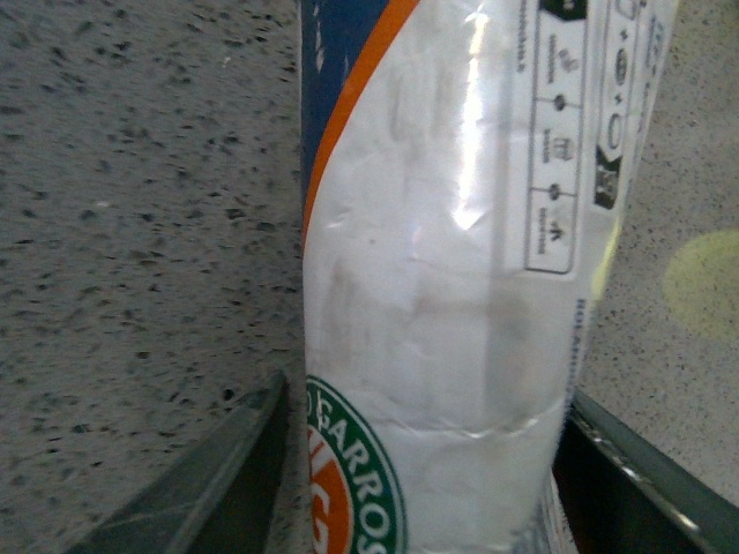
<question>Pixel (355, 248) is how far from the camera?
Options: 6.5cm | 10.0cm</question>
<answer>6.5cm</answer>
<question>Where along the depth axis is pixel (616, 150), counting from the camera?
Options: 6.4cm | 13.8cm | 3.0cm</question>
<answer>6.4cm</answer>
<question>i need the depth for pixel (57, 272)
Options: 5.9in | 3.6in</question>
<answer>3.6in</answer>
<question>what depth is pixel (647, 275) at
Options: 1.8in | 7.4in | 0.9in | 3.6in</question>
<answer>7.4in</answer>
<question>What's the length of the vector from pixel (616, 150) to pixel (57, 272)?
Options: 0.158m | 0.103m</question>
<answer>0.103m</answer>
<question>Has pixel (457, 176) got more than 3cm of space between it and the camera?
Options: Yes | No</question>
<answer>Yes</answer>
